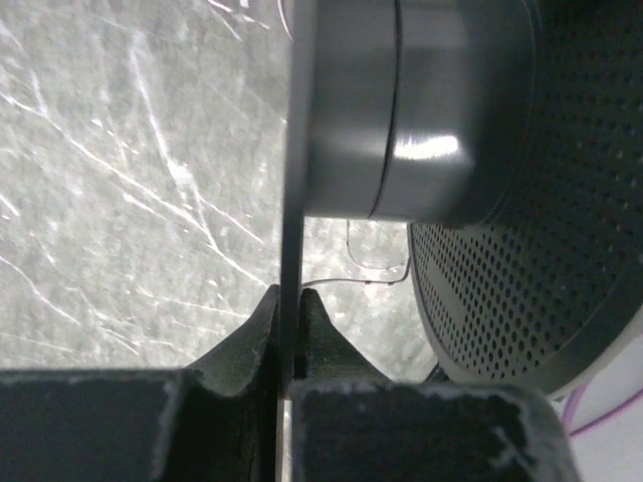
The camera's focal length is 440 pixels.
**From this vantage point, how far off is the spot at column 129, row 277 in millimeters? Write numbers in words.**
Three hundred forty-nine millimetres

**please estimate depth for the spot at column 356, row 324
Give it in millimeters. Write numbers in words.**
Three hundred seventy-two millimetres

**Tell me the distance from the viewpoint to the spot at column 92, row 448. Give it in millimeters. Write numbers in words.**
Thirty millimetres

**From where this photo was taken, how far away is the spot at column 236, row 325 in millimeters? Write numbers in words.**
Three hundred seventy-two millimetres

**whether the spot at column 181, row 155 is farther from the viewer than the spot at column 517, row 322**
Yep

